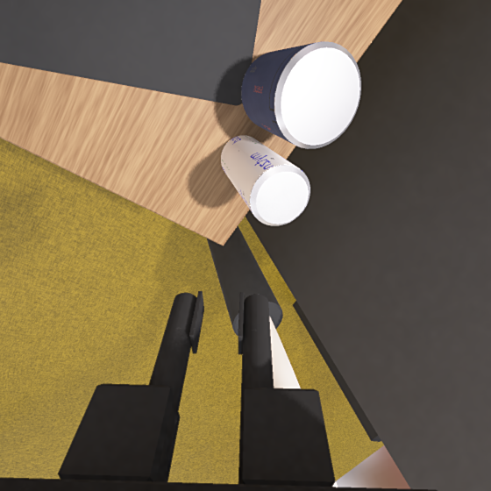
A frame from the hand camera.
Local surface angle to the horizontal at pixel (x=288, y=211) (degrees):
0
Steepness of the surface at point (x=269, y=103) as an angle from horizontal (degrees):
90
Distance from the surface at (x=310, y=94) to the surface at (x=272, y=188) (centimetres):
8
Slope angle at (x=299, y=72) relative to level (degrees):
0
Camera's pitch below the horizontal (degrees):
55
